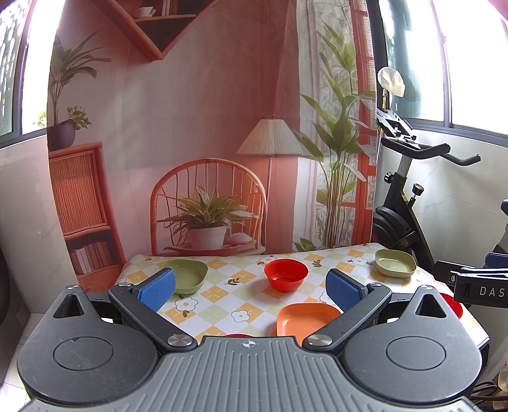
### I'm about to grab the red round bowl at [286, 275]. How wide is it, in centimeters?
Approx. 11 cm.

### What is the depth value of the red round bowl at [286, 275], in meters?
Approx. 0.66 m.

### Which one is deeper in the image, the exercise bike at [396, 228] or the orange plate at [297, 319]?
The exercise bike.

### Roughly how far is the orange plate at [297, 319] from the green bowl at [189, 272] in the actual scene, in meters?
Approx. 0.35 m.

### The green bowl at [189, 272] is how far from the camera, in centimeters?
Approx. 69 cm.

